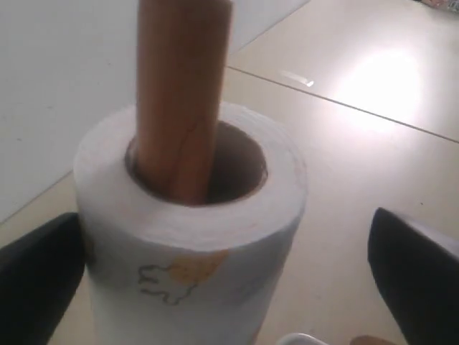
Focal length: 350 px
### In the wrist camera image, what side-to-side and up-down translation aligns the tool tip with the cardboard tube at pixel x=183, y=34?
left 0.011 meters, up 0.070 meters

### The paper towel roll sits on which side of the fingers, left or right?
left

